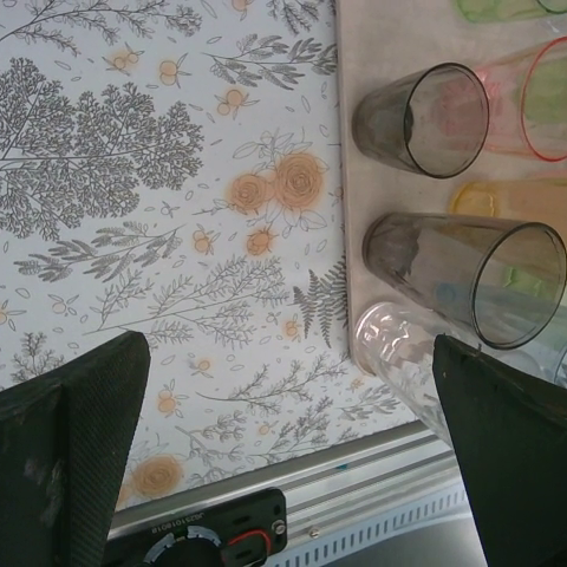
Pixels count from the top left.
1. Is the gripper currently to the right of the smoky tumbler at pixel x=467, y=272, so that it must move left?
No.
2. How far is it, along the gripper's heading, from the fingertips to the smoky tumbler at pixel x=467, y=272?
10.3 cm.
